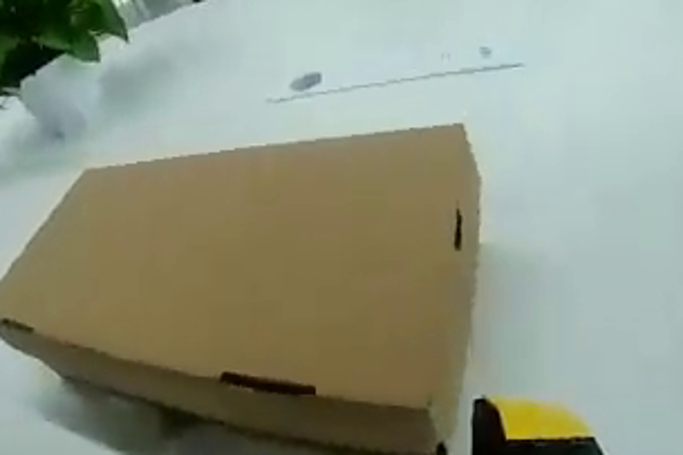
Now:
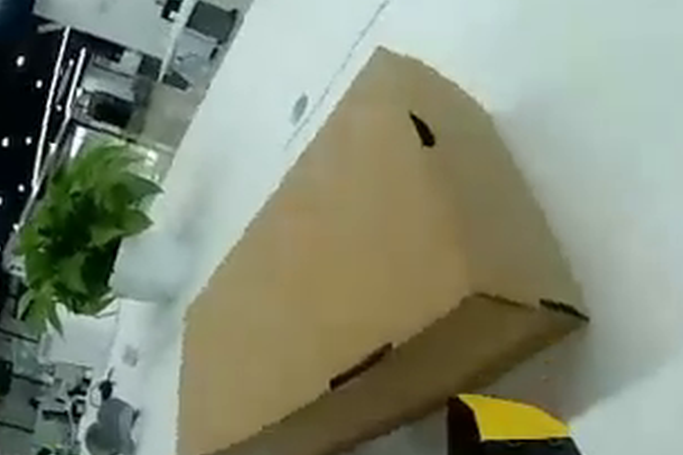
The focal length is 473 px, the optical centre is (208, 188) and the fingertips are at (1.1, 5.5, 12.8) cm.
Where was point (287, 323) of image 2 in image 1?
[203, 279]
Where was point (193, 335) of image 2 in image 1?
[77, 202]
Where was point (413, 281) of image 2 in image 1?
[369, 354]
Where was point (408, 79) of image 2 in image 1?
[466, 173]
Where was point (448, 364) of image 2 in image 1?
[347, 431]
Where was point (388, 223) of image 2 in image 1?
[377, 281]
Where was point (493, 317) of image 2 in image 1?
[421, 433]
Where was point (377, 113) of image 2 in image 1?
[425, 178]
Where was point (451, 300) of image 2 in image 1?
[404, 401]
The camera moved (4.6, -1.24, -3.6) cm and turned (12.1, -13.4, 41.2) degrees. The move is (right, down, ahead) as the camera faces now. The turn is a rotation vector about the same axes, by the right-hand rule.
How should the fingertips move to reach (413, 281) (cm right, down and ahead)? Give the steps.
In image 1: (369, 354)
Lens distortion: noticeable, but triangulation still works here
Without the rotation = (369, 354) rotated by (-12.1, 13.4, -41.2) degrees = (645, 269)
Shift in x = 645 - 413 = 232 px
Pixels from centre = 645 - 208 = 437 px
Depth = (focal length · move right - pixels from centre · move ahead) / shift = (473 · 4.6 - 437 · (-3.6)) / 232 = (2175.8 - (-1573.2)) / 232 = 3749 / 232 = 16.2 cm
Right of the camera ≈ 7.6 cm
Down from the camera ≈ 3.4 cm
Offset = (right, down, depth) - fingertips = (7.6, 3.4, 16.2) - (1.1, 5.5, 12.8) = (6.5, -2.1, 3.4) cm
Is that point where the fingertips would close? no
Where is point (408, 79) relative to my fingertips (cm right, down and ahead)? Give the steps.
In image 1: (466, 173)
Lens distortion: noticeable, but triangulation still works here
Without the rotation = (466, 173) rotated by (-12.1, 13.4, -41.2) degrees = (561, 39)
Shift in x = 561 - 408 = 153 px
Pixels from centre = 561 - 208 = 353 px
Depth = (focal length · move right - pixels from centre · move ahead) / shift = (473 · 4.6 - 353 · (-3.6)) / 153 = (2175.8 - (-1270.8)) / 153 = 3446.6 / 153 = 22.5 cm
Right of the camera ≈ 10.4 cm
Down from the camera ≈ -5.7 cm
Offset = (right, down, depth) - fingertips = (10.4, -5.7, 22.5) - (1.1, 5.5, 12.8) = (9.3, -11.2, 9.7) cm
Is that point where the fingertips would close? no
